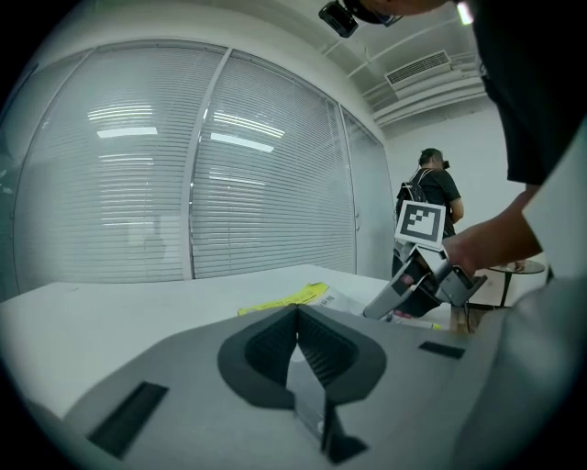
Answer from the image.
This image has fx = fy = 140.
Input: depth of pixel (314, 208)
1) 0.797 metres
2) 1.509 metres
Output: 1)
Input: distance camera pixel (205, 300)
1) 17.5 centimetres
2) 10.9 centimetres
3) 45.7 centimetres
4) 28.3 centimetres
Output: 4)
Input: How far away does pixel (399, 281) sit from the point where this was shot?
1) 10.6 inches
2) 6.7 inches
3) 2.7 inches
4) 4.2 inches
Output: 2)
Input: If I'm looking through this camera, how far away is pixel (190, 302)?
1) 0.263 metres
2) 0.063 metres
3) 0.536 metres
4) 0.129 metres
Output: 1)
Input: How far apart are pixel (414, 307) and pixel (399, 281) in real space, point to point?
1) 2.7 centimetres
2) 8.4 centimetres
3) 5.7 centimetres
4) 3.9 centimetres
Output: 3)
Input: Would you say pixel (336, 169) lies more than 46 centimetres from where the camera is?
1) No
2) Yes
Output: 2)
